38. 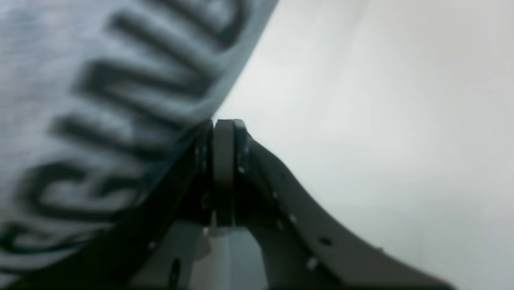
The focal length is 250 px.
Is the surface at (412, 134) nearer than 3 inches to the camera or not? No
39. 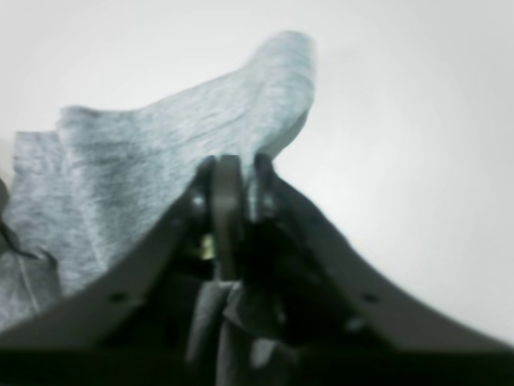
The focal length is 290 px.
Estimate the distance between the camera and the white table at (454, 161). About 4.5 inches
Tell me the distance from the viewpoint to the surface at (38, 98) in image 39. About 5.4 inches
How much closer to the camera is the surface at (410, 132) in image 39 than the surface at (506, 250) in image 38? 0.9 inches
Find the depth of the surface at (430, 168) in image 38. About 5.2 inches
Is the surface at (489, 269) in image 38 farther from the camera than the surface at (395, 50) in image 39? Yes
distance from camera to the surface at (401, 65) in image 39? About 4.7 inches
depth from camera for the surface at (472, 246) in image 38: About 5.5 inches
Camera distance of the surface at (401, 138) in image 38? About 5.1 inches
